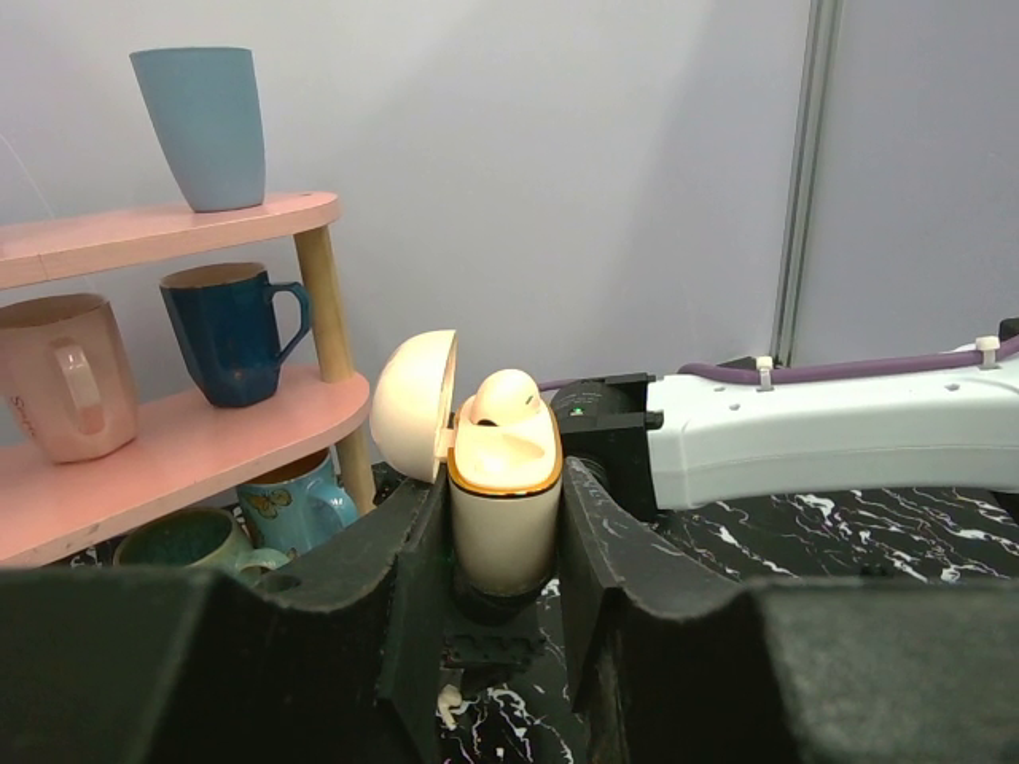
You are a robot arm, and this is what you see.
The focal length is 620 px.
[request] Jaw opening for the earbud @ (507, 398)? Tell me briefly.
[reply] The width of the earbud @ (507, 398) is 0.5 inches.
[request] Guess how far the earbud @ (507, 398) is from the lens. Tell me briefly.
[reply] The z-distance from the camera to the earbud @ (507, 398) is 5.1 inches.
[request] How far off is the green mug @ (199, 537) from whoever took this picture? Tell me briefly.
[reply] The range from the camera to the green mug @ (199, 537) is 20.7 inches.
